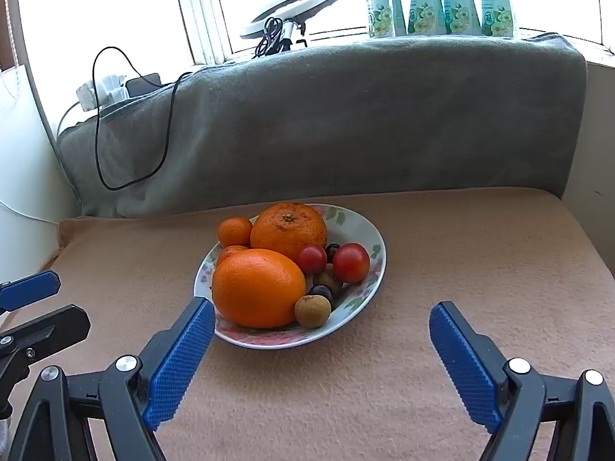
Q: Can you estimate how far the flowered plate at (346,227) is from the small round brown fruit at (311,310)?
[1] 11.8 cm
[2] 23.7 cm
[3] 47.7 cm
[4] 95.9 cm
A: 1
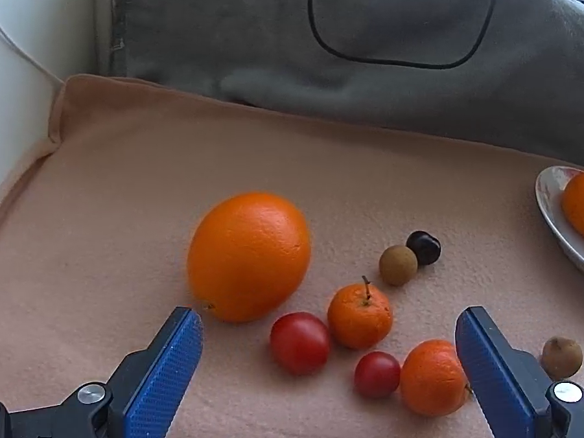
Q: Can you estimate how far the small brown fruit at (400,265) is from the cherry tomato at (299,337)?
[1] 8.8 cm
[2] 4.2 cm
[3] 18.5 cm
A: 1
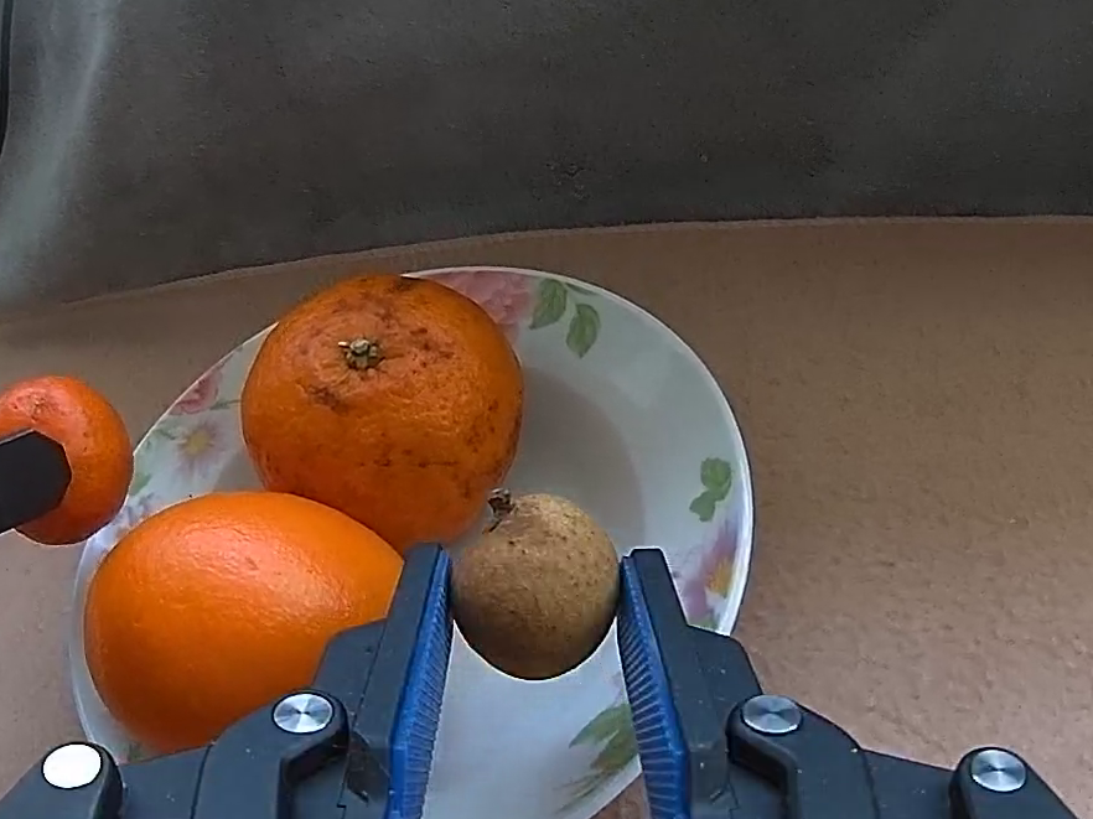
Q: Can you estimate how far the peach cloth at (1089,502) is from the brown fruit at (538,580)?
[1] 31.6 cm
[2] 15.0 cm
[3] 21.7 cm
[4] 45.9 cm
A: 2
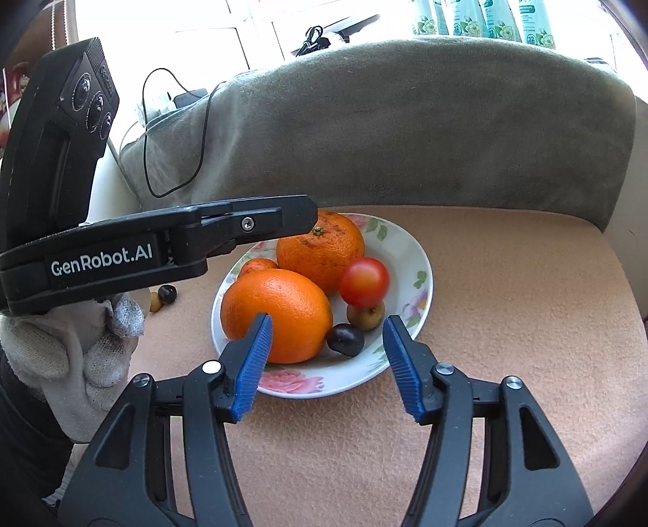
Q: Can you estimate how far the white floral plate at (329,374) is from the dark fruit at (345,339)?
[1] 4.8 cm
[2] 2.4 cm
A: 2
